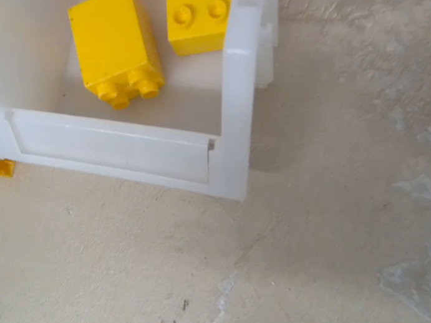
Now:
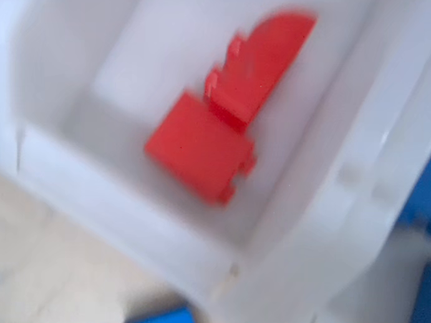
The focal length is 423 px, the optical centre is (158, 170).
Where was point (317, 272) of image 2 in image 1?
out of view
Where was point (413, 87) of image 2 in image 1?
out of view
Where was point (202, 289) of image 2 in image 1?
out of view
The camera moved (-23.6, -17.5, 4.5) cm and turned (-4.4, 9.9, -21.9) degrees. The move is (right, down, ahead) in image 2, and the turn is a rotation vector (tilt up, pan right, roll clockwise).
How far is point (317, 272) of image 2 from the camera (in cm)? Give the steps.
Match in image 1: out of view, so can't triangulate
Depth by eye ≈ 12.3 cm
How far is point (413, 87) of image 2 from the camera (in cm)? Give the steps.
Match in image 1: out of view, so can't triangulate
Depth by eye ≈ 11.6 cm
